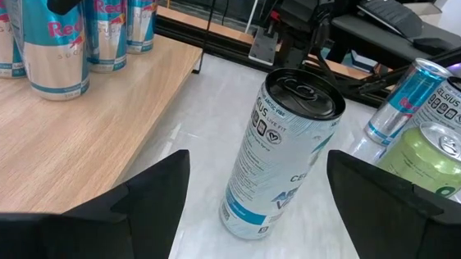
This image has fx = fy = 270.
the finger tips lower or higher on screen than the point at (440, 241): higher
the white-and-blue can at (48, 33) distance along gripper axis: 13cm
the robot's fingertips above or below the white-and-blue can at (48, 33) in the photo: below
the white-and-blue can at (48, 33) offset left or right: 16cm to the left
